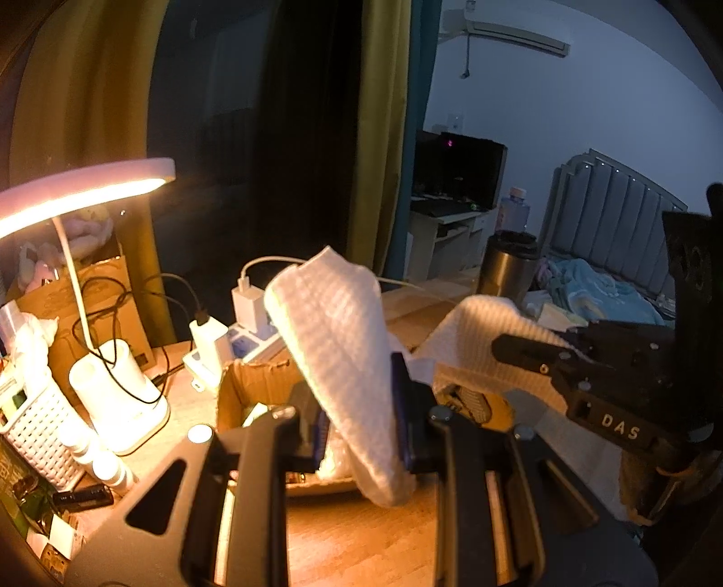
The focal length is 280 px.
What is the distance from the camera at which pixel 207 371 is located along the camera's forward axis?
27.8 centimetres

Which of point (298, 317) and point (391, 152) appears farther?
point (391, 152)

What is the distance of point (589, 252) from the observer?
1494 millimetres

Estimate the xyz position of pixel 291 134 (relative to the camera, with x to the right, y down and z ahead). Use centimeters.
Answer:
(-22.8, -53.0, 80.4)

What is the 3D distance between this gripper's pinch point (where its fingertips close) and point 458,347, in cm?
6.9

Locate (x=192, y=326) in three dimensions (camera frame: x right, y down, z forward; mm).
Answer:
(-180, 37, 260)

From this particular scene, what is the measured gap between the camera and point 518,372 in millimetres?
142

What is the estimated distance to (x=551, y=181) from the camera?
149.9 centimetres

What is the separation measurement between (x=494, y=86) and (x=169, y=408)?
7.498 feet

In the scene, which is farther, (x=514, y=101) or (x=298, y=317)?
(x=514, y=101)

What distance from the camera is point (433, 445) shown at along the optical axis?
0.225 feet

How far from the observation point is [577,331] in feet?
0.437

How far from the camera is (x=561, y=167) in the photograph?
4.594 ft

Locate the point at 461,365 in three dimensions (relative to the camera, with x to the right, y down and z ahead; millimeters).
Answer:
(64, 46, 161)

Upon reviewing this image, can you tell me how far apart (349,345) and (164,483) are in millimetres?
71

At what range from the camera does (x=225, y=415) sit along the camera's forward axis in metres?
0.210

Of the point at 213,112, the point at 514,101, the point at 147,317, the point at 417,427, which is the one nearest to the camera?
the point at 417,427

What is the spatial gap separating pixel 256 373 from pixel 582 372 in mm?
264

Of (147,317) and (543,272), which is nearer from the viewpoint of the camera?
(147,317)

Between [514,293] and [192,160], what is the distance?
2.460 ft

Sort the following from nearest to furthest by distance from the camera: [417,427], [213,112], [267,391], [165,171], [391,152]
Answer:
[417,427] < [165,171] < [267,391] < [213,112] < [391,152]

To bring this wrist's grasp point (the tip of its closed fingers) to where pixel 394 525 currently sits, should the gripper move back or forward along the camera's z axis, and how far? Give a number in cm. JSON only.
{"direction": "forward", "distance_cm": 4.6}

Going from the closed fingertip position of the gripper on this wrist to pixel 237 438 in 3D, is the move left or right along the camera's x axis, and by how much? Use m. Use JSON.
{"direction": "left", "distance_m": 0.037}

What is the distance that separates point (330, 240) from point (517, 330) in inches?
36.05

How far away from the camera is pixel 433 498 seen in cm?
20.0

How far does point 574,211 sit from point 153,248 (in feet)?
7.246

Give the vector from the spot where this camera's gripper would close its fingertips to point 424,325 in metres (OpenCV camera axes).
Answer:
(0.106, 0.019, 0.311)
